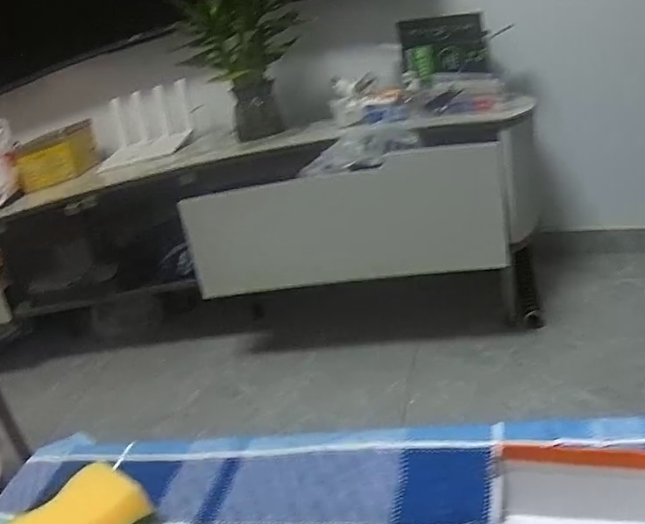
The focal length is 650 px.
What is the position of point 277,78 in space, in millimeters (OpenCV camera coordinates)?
(-124, -449, 1558)

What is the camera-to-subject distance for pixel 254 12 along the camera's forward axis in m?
1.32

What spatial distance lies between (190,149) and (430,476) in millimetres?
1238

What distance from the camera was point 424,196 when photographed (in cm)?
113.6

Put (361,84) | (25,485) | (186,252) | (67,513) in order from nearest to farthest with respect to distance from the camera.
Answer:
(67,513), (25,485), (361,84), (186,252)

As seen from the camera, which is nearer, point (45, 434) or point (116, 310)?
point (45, 434)

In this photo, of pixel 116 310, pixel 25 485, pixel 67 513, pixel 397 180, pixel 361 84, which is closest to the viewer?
pixel 67 513

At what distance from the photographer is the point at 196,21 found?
1.34 meters

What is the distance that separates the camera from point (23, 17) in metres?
1.59

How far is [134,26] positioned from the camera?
5.055 feet

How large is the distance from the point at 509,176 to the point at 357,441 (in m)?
0.83

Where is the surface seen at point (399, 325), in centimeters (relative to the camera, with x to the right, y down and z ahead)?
(16.8, 13.9, 142.4)

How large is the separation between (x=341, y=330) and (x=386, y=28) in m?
0.71

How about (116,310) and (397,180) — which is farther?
(116,310)

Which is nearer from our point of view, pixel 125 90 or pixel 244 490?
pixel 244 490

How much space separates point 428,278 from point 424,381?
449mm

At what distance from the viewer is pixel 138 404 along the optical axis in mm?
1371

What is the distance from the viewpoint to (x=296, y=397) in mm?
1249

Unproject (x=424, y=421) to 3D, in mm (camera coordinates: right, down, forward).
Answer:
(173, 271, 1084)

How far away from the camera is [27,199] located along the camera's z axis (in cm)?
155.6

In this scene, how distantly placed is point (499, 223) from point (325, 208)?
0.31m

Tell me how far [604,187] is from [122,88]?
1264mm

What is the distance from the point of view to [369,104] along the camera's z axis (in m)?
1.29
